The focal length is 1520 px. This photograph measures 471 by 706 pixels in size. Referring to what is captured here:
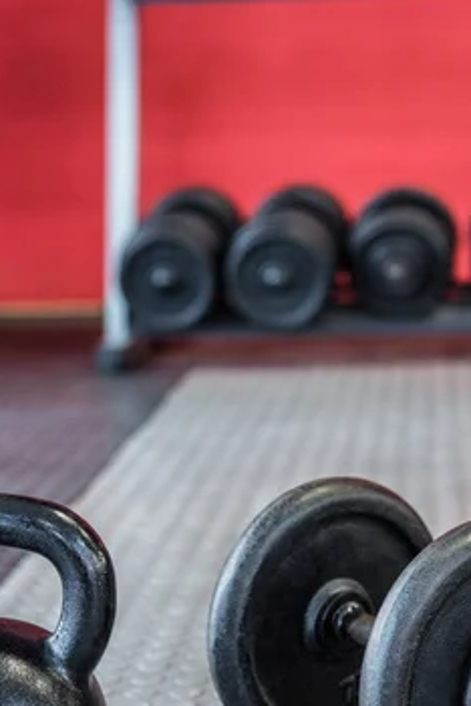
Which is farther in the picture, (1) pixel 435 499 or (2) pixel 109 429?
(2) pixel 109 429

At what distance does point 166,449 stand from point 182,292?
0.82 m

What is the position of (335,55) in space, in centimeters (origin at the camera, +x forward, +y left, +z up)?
(434, -28, 83)

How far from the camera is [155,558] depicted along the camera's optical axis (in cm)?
184

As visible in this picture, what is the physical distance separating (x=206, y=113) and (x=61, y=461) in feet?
7.00

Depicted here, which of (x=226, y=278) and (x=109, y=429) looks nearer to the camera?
(x=109, y=429)

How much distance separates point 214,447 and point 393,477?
1.29 ft

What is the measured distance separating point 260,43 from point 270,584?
3379mm

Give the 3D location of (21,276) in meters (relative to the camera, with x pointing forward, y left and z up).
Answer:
(4.49, 0.63, 0.22)

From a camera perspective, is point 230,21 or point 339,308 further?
point 230,21

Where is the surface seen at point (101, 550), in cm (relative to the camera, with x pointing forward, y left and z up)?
(103, 9, -13)

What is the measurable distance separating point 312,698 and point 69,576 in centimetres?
26

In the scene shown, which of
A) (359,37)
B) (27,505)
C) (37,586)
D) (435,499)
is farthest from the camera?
(359,37)

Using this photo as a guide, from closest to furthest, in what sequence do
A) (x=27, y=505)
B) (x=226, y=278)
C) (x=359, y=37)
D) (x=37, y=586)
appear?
(x=27, y=505)
(x=37, y=586)
(x=226, y=278)
(x=359, y=37)

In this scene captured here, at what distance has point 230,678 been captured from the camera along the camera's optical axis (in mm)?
1128

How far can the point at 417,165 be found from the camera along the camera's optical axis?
4.38 meters

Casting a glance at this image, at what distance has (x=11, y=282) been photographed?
4489 mm

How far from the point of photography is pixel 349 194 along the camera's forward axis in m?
4.41

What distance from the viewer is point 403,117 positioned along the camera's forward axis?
171 inches

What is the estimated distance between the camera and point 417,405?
288cm

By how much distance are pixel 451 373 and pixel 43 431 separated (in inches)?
38.6

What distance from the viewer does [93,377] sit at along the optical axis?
3408 millimetres

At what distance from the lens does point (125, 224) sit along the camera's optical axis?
3.48 metres
